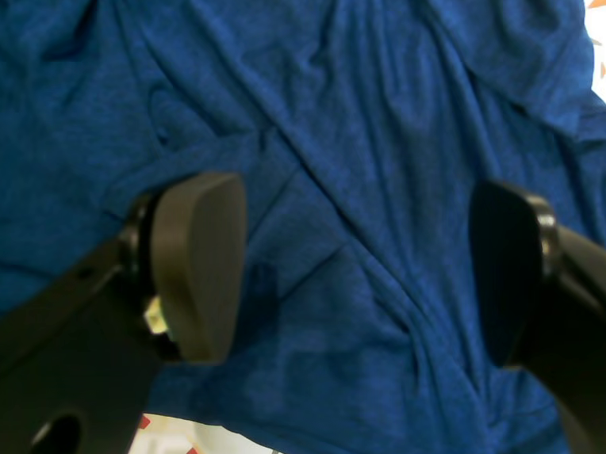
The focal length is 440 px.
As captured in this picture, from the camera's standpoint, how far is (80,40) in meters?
0.254

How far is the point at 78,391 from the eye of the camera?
0.069 meters

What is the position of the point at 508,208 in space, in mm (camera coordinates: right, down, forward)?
(42, -4, 84)

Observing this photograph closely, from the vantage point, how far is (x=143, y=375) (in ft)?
0.283

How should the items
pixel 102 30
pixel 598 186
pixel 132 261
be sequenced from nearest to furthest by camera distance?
pixel 132 261, pixel 598 186, pixel 102 30

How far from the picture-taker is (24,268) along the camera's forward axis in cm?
24.9

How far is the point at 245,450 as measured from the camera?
0.757 ft

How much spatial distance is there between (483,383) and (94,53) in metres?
0.271

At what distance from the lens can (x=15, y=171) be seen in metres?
0.255

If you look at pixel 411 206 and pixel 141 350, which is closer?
pixel 141 350

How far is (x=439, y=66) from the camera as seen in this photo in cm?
22.4

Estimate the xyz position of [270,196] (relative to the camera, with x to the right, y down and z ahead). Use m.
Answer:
(-0.016, -0.015, 0.228)

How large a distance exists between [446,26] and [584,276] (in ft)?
0.634

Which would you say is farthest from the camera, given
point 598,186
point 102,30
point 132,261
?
point 102,30

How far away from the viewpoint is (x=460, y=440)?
0.210 m

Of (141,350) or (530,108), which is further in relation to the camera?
(530,108)

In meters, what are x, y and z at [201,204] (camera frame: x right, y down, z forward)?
(-0.019, -0.004, 0.088)

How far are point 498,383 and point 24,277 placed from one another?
256mm

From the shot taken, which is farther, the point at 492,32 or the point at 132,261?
the point at 492,32

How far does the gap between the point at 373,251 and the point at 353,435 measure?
0.096 m

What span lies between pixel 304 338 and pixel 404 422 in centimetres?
6.7

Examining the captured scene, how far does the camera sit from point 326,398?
0.728 ft

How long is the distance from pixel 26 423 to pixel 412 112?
0.685ft
